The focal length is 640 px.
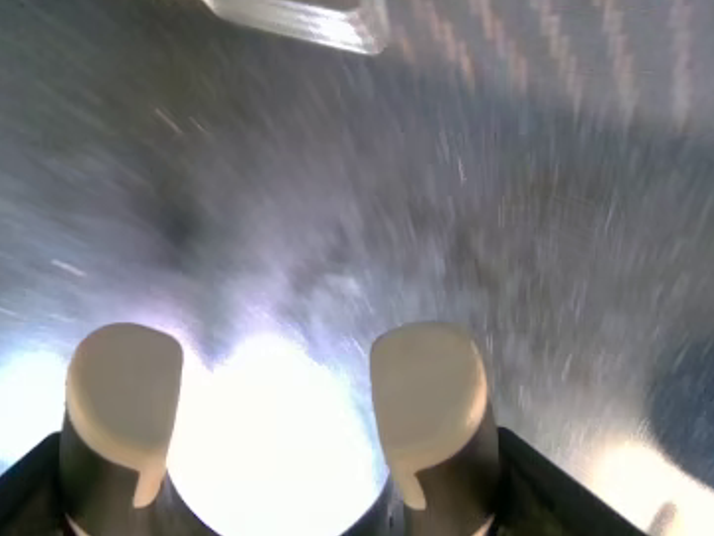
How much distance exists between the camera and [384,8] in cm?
24.9

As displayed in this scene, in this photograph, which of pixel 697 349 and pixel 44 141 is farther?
pixel 697 349

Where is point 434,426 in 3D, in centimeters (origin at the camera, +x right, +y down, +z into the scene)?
(0.8, 1.8, 7.5)

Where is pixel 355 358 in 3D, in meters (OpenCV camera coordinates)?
(-0.002, 0.037, 0.269)

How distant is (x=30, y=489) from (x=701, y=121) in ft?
1.004

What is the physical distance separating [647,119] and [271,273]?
0.176 m

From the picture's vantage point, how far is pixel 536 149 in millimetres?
280

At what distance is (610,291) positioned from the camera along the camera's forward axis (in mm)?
301

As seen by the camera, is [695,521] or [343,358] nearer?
[343,358]

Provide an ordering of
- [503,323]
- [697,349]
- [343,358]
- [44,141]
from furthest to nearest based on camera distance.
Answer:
[697,349] > [503,323] > [343,358] > [44,141]

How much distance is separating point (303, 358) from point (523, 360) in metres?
0.098

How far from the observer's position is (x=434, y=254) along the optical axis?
0.273 m

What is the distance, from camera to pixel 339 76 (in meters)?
0.248

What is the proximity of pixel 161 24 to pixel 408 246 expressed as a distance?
0.426 ft

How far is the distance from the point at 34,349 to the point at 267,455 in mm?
102

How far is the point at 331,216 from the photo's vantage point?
256 millimetres

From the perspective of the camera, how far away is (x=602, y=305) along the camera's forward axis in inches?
11.85

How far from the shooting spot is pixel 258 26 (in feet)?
0.772

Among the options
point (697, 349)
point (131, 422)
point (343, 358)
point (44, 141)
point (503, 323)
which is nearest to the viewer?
point (131, 422)

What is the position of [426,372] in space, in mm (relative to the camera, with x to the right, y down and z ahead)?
(8, 12, 78)

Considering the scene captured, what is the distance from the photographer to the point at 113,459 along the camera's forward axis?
7.0cm

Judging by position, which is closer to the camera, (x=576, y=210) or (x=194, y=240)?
(x=194, y=240)

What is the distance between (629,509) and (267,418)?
0.180 m
